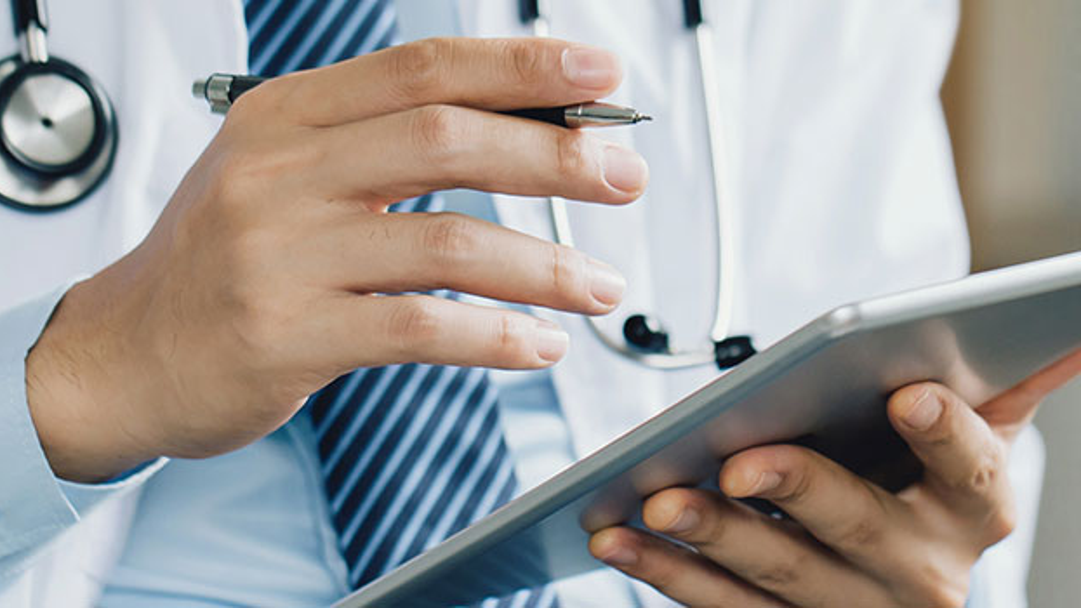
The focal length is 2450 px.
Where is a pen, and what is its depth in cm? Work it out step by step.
Pixel: (557, 117)
Opposite edges: (195, 85), (649, 117)
Size in pixels = sqrt((649 - 195)^2 + (117 - 85)^2) = 455 px
Real size ≈ 12.9 cm
Depth = focal length * real size / size in pixels = 2450 * 12.9 / 455 = 69.5 cm
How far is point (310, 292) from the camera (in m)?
0.659
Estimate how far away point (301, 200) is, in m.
0.654
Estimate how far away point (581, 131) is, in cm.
66.6
